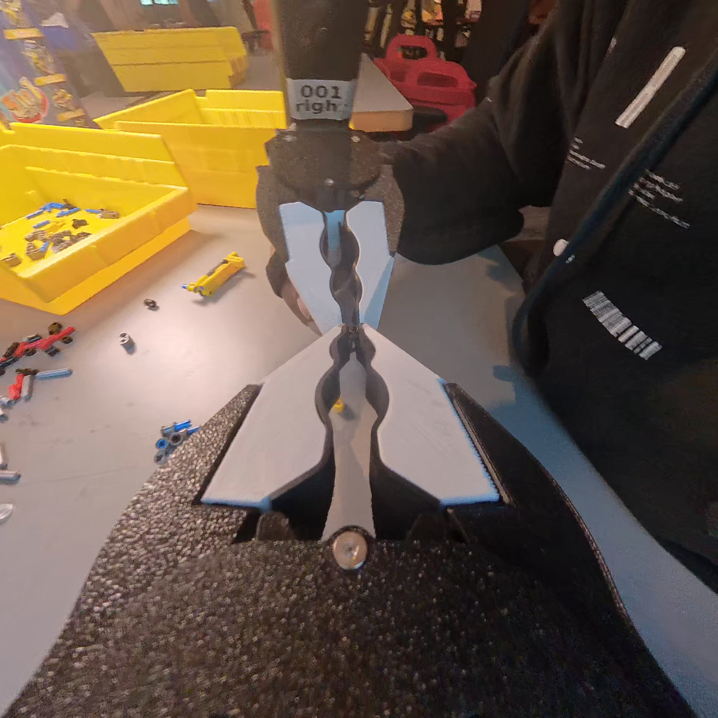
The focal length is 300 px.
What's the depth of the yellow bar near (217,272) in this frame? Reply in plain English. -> The yellow bar near (217,272) sits 12 inches from the camera.
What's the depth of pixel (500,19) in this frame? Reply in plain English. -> Pixel (500,19) sits 32 inches from the camera.
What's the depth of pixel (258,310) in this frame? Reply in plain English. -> Pixel (258,310) sits 12 inches from the camera.
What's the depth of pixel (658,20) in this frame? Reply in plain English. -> Pixel (658,20) sits 6 inches from the camera.
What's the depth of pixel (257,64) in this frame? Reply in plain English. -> Pixel (257,64) sits 37 inches from the camera.
